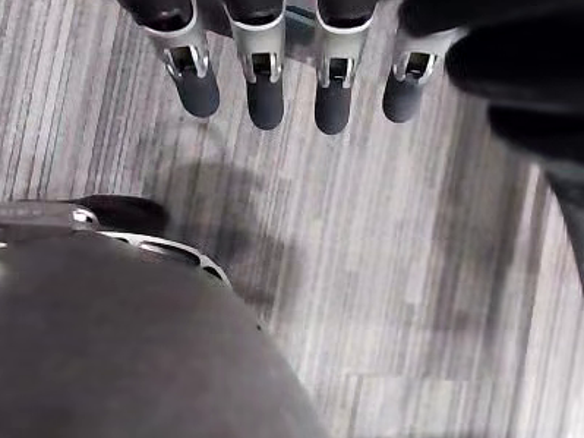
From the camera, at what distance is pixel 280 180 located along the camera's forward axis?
63.5cm

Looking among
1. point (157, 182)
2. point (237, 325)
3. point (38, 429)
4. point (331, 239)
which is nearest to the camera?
point (38, 429)

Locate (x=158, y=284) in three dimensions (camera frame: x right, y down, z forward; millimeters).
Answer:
(-40, 20, 136)

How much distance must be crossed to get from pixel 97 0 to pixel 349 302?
1.702 feet

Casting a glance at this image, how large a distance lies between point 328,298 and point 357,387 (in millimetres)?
148

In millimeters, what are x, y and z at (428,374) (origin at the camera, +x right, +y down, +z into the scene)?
(221, 251, 701)

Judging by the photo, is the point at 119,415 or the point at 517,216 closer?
the point at 119,415

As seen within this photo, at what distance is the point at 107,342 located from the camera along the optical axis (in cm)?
10.3

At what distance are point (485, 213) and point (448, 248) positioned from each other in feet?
0.303

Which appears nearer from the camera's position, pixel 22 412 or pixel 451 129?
pixel 22 412

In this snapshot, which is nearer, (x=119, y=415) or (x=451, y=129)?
(x=119, y=415)

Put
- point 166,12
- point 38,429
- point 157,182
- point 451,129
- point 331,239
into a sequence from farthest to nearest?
point 451,129, point 331,239, point 157,182, point 166,12, point 38,429

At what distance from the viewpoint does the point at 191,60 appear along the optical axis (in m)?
0.135

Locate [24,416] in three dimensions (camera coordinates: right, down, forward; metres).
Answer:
(-0.046, 0.034, 0.079)

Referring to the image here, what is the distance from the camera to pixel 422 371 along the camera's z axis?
2.291 ft

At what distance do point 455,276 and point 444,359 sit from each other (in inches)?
5.44

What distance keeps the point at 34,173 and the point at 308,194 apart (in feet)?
1.131

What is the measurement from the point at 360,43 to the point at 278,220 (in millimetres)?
504

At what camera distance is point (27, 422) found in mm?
78

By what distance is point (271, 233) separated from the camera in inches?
24.83

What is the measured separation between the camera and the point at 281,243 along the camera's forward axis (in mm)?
635

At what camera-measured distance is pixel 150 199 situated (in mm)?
587

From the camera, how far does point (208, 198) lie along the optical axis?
0.608 metres
